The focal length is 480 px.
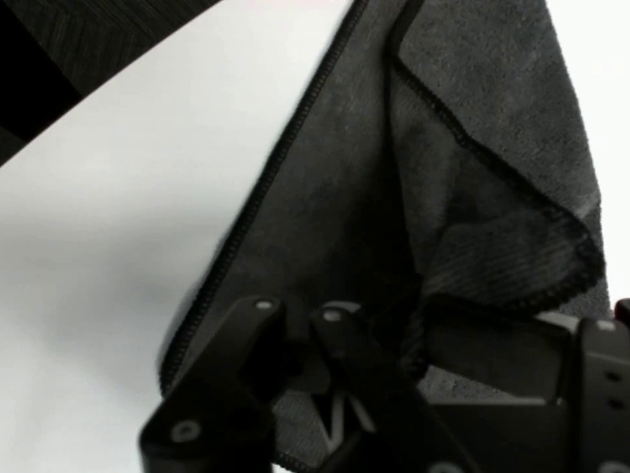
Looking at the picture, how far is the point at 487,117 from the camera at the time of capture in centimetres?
21.2

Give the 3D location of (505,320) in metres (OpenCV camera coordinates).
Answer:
(0.052, 0.023, 0.131)

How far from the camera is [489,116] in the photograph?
0.212 m

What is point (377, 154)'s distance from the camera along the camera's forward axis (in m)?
0.227

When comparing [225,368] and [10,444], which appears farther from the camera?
[10,444]

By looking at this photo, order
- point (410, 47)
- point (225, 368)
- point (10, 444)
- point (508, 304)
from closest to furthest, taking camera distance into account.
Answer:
point (225, 368) < point (508, 304) < point (10, 444) < point (410, 47)

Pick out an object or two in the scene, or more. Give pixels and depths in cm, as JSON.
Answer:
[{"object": "towel", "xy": [489, 86], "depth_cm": 21.4}]

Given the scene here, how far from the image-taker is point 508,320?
0.427ft

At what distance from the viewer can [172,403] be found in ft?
0.305

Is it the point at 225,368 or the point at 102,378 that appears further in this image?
the point at 102,378

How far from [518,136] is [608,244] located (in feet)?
0.305

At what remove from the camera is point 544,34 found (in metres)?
0.213

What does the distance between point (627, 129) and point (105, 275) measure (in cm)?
27.5

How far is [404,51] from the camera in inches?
8.73

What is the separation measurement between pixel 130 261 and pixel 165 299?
0.073 feet

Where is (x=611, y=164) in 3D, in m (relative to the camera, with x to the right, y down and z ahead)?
(0.160, -0.039, 0.257)

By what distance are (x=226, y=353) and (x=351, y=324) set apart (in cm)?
3.3

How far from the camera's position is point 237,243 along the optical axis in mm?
213
